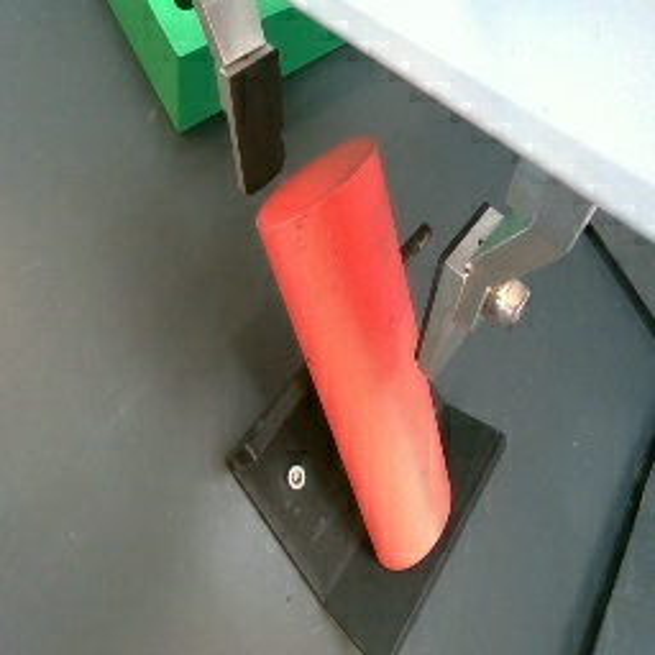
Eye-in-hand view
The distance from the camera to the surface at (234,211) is two hundred forty-seven millimetres.
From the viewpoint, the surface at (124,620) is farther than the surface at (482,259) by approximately eighty-one millimetres.
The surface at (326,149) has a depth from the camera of two hundred eighty millimetres.
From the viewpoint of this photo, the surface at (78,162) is two hundred twenty-three millimetres away.
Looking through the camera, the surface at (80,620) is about one hundred seventy-nine millimetres away.
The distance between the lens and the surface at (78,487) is one hundred ninety millimetres.
